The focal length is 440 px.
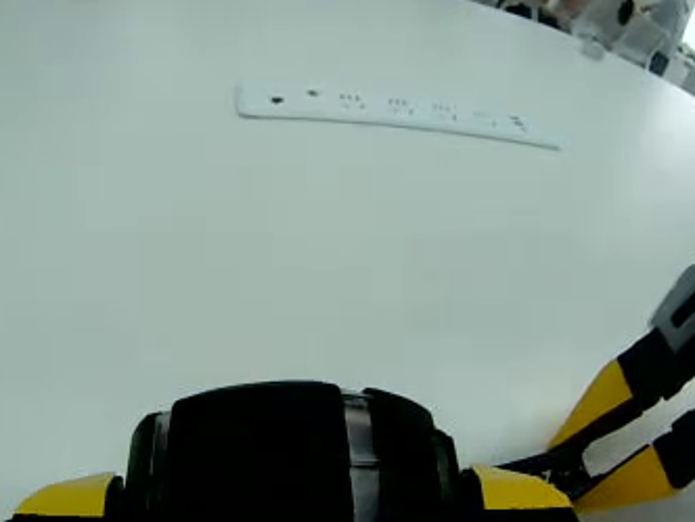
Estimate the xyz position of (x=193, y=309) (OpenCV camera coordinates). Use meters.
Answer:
(-0.068, 0.022, 0.188)

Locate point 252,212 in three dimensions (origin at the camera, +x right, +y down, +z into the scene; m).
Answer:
(-0.052, -0.026, 0.237)

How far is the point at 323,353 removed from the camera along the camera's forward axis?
0.19 meters

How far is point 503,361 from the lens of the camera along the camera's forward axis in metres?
0.20

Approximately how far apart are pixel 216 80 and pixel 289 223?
0.18m

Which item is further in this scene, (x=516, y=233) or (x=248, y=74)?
(x=248, y=74)

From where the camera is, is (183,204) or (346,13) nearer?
(183,204)

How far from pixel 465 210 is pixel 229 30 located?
33.3 centimetres

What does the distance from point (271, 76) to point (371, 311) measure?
24.8 centimetres

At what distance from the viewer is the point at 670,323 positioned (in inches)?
5.85

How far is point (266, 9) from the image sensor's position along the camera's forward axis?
0.50 m

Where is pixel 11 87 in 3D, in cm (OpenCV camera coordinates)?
(-29.6, -15.7, 29.0)

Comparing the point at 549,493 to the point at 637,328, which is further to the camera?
the point at 637,328

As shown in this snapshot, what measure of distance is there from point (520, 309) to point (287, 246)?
0.428 feet

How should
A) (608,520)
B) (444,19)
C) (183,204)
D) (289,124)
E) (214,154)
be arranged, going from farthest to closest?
(444,19)
(289,124)
(214,154)
(183,204)
(608,520)

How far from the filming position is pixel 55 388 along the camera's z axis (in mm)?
146

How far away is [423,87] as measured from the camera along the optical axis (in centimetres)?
40.7

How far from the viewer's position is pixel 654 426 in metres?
0.19

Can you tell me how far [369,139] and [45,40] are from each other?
382mm

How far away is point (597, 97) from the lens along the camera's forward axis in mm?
568

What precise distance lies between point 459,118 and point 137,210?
0.28 m

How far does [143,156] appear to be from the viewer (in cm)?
25.3

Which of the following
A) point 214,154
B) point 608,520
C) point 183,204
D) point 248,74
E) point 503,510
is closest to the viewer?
point 503,510
